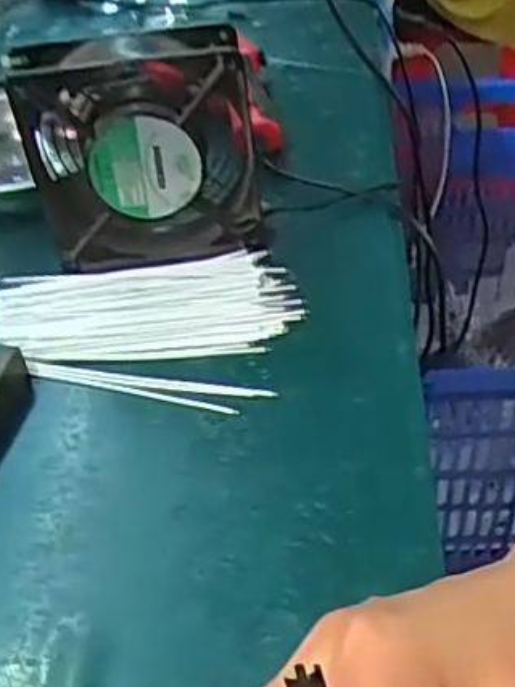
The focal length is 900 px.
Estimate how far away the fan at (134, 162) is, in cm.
51.4
